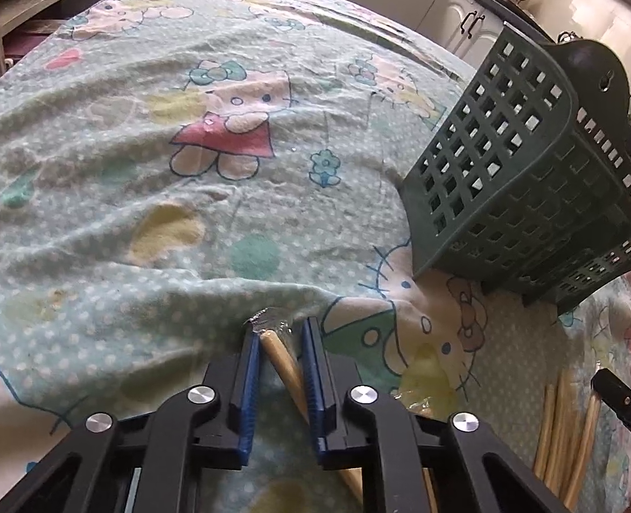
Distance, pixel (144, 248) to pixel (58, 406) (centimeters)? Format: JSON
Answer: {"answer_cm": 6.9}
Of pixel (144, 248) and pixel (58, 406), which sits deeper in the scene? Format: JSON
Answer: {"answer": "pixel (144, 248)"}
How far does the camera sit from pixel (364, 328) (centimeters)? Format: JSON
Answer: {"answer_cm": 13.4}
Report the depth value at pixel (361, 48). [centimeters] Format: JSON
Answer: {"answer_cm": 30.4}
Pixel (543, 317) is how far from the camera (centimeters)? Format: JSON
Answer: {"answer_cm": 20.4}
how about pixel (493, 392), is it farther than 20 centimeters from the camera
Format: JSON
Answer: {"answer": false}
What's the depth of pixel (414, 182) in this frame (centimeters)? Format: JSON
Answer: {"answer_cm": 19.3}
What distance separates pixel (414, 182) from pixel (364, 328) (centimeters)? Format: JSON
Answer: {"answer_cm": 10.3}
